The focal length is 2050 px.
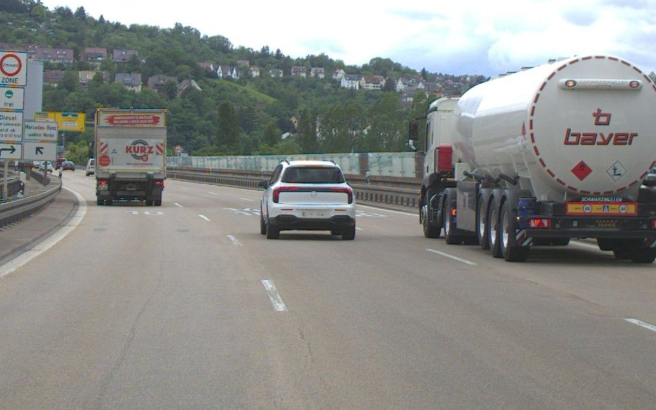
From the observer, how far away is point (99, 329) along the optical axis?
62.4ft

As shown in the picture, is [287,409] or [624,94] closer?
[287,409]

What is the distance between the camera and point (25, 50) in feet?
168

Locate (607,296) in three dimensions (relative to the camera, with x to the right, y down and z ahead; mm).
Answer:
(3458, 1119, 25501)

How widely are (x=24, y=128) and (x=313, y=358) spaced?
110 ft

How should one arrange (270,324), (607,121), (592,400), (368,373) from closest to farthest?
(592,400), (368,373), (270,324), (607,121)

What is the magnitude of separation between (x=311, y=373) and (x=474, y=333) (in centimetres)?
435

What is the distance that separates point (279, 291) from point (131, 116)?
48.7m

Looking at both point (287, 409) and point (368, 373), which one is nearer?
point (287, 409)

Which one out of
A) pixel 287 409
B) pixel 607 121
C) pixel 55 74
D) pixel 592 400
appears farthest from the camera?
pixel 55 74

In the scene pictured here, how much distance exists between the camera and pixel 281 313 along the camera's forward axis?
69.7 feet

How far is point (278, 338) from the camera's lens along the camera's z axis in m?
18.3

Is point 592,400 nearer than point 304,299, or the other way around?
point 592,400

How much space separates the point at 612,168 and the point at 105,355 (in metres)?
17.0

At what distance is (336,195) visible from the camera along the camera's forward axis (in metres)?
41.8

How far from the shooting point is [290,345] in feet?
58.0

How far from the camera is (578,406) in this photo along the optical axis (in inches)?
531

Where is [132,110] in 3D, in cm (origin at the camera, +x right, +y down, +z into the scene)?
(-700, -338, 7330)

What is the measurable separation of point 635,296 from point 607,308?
2.65m

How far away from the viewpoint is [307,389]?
46.3 feet

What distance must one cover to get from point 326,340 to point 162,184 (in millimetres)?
56519

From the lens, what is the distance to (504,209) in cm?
3653

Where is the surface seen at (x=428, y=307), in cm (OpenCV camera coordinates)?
(111, 112, 2266)
